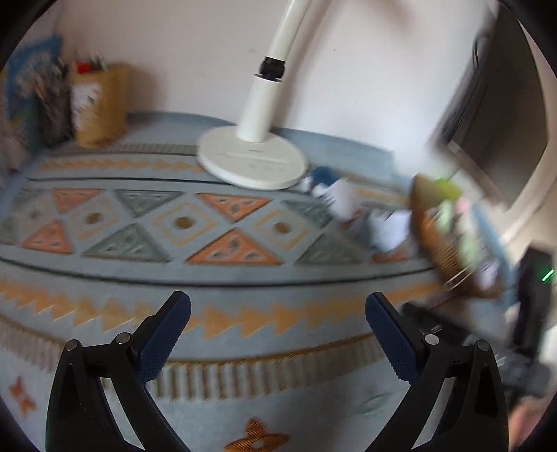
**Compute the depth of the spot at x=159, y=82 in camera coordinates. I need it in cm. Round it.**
I'd say 25 centimeters.

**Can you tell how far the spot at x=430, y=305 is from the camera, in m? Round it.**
Maybe 0.22 meters.

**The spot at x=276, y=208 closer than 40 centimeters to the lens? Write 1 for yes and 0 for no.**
1

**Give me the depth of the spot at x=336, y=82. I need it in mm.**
I'd say 307 millimeters.

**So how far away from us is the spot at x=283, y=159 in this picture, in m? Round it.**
Approximately 0.29 meters.

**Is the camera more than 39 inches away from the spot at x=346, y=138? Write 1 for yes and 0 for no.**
0

